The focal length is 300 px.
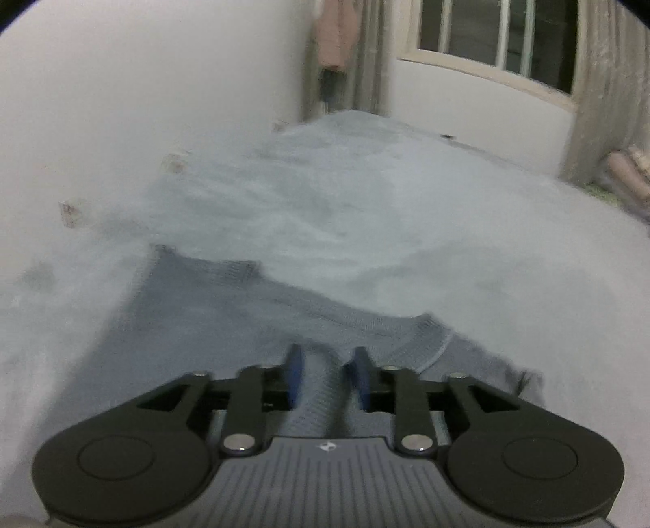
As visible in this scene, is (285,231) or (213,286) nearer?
(213,286)

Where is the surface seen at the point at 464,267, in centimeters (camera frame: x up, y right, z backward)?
(1.5, 15.2, -31.6)

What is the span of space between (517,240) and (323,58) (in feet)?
5.755

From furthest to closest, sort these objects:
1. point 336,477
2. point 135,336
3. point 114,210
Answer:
point 114,210 > point 135,336 > point 336,477

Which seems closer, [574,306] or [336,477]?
[336,477]

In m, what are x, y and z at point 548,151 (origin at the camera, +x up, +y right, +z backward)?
(0.826, 1.409, -1.450)

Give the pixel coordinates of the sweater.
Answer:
(243,317)

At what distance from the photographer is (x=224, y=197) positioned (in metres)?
0.392

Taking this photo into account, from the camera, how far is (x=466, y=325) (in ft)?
0.802

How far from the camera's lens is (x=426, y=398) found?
0.251 ft

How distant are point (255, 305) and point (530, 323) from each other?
0.252 meters

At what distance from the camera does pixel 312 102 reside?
174.1 centimetres

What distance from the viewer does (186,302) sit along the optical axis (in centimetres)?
21.8

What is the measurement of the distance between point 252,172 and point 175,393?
46.0cm

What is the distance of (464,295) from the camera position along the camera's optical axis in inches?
10.93

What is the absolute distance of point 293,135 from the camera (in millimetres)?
708

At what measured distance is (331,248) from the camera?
1.043 ft

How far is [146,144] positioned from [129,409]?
4.092 ft
